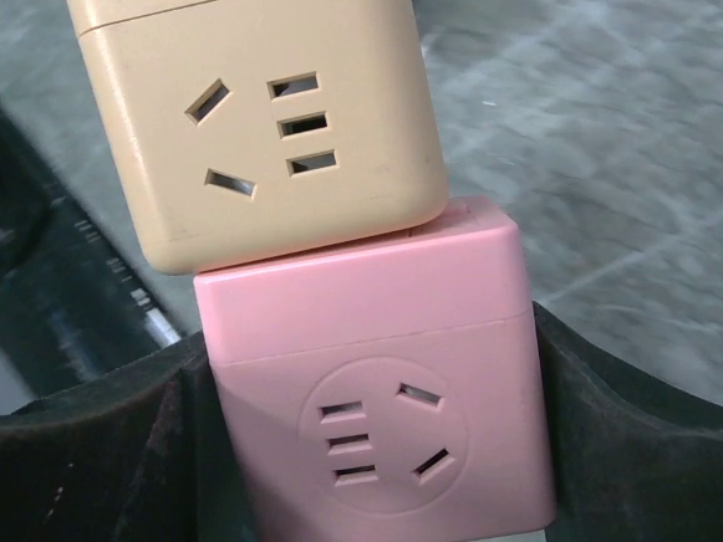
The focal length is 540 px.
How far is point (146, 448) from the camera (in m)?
0.073
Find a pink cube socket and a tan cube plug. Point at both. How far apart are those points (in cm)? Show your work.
Pink cube socket: pixel (371, 339), depth ≈ 9.3 cm
Tan cube plug: pixel (249, 41), depth ≈ 8.5 cm
Gap in the image plane ≈ 5.2 cm
Depth gap = 9.3 - 8.5 = 0.8 cm
Straight-line distance = sqrt(gap in the image plane^2 + depth gap^2) = sqrt(5.2^2 + 0.8^2) = 5.3 cm
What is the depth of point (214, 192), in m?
0.088
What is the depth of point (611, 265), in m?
0.227
